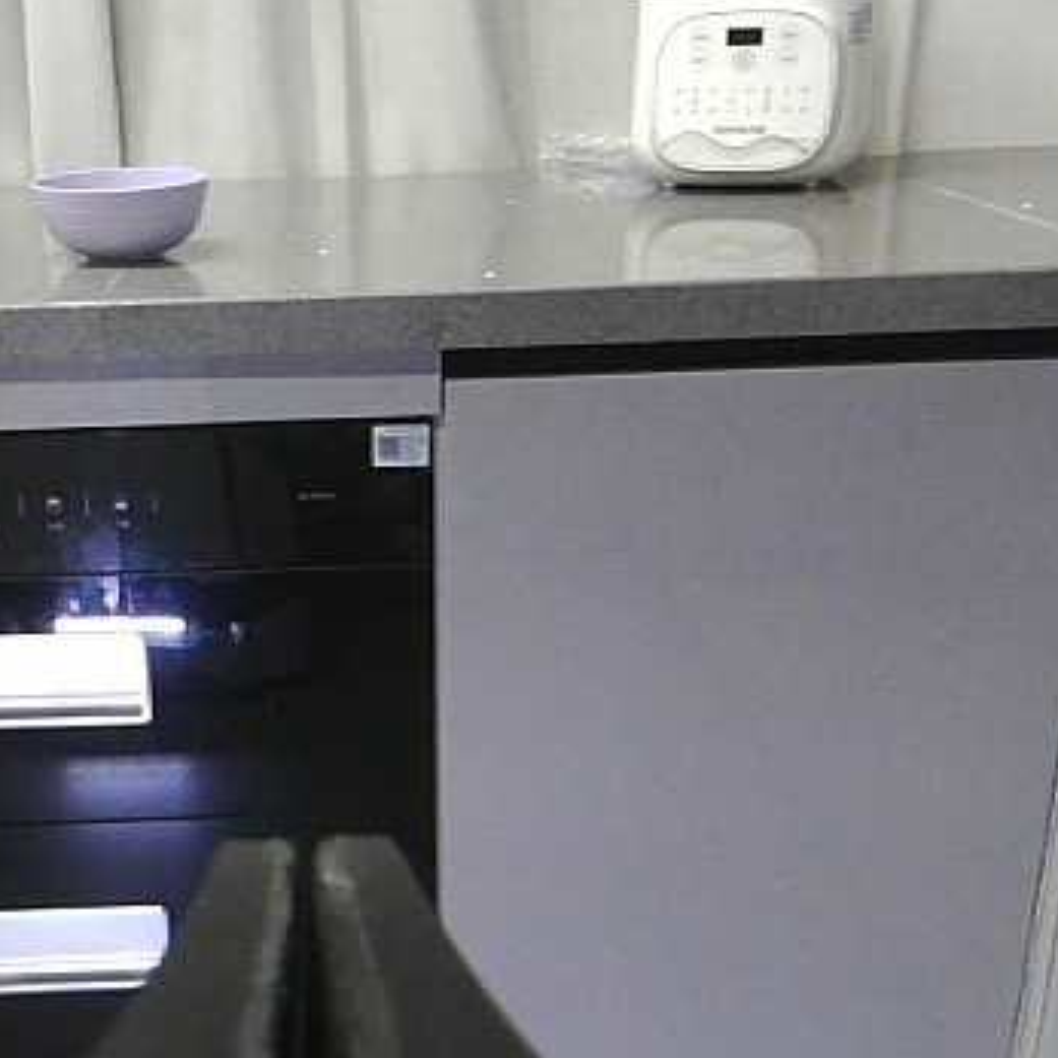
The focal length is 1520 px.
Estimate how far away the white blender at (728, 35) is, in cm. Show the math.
Real span ≈ 20.2 cm
Opposite edges: (639, 31), (871, 42)
Apparent span = √((871 - 639)² + (42 - 31)²) = 232 px
Distance from the camera = focal length · real span / apparent span = 1520 · 20.2 / 232 = 132.3 cm
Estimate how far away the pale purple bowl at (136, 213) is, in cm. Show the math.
Real span ≈ 11.2 cm
Opposite edges: (44, 213), (199, 213)
Apparent span = 199 - 44 = 155 px
Distance from the camera = focal length · real span / apparent span = 1520 · 11.2 / 155 = 109.8 cm
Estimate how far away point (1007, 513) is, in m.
1.057
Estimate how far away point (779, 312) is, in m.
1.019
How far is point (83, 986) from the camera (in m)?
1.245
